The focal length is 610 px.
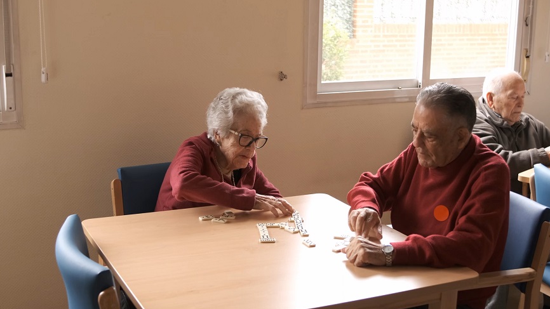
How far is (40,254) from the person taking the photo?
3.10 meters

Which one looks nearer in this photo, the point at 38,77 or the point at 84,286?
the point at 84,286

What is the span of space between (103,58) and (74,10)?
10.4 inches

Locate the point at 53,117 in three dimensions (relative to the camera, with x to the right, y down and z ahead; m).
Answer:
(-1.08, -0.18, 3.01)

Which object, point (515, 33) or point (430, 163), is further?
point (515, 33)

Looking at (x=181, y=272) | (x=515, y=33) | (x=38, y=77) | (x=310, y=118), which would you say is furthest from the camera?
(x=515, y=33)

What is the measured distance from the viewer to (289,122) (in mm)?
3626

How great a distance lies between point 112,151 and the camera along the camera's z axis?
3174mm

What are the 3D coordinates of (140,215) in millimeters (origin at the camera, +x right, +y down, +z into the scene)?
(-537, 244, 2458)

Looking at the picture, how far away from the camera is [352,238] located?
2.08m

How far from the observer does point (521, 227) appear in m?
2.23

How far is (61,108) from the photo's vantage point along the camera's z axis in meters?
3.02

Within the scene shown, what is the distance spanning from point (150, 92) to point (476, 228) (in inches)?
74.3

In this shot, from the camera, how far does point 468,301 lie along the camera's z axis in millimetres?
2106

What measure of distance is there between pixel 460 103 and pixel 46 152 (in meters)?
1.99

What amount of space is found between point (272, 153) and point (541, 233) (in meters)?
1.75

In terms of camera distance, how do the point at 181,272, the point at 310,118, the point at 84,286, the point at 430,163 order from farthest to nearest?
the point at 310,118 > the point at 430,163 > the point at 181,272 > the point at 84,286

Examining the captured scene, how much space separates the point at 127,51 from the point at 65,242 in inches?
61.4

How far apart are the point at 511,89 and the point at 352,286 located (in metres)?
2.49

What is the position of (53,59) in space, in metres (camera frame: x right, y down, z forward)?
(-1.06, -0.46, 2.95)

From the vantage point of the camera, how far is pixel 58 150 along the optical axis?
3.05 meters

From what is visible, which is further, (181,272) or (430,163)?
(430,163)

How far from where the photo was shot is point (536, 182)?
8.76 ft
